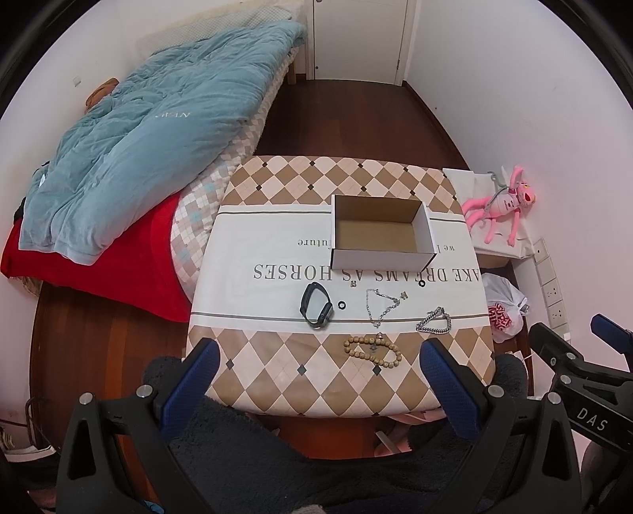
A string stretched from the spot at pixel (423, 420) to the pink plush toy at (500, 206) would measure 84.8 cm.
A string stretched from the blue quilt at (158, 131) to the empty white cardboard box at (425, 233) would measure 61.3 cm.
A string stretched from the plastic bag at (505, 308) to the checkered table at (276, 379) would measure 79.3 cm.
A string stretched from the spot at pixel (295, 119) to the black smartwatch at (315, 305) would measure 150.5 cm.
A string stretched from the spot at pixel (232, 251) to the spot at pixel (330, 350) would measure 26.4 cm.
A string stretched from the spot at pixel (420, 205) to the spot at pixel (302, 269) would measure 26.0 cm.
